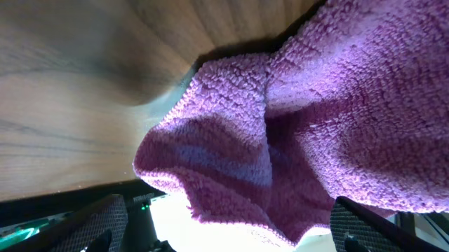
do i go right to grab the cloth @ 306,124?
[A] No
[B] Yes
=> B
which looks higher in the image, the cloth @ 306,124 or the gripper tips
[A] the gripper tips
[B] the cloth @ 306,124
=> B
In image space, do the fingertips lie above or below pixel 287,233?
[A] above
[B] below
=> A
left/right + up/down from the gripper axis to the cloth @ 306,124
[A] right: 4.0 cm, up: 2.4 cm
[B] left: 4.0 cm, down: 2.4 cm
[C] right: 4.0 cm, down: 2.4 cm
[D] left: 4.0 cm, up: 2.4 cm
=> A
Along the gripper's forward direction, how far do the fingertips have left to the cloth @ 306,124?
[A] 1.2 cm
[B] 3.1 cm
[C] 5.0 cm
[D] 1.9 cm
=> B
